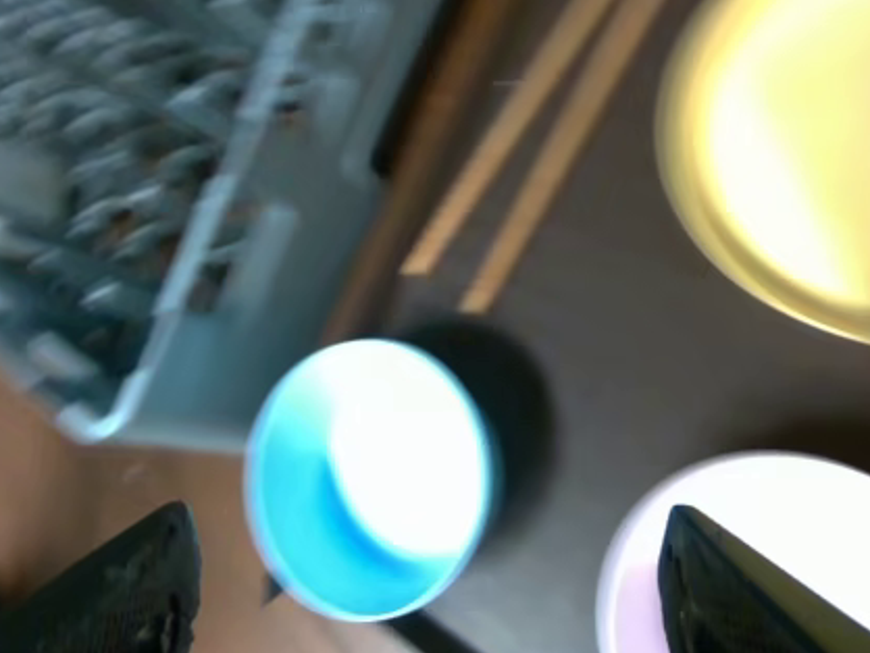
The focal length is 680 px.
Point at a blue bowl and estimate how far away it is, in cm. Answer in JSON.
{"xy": [369, 452], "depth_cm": 34.2}
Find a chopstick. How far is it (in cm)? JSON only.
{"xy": [577, 115], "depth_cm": 32.8}
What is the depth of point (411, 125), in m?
0.371
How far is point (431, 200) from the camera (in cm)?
35.6
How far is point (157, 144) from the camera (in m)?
0.445
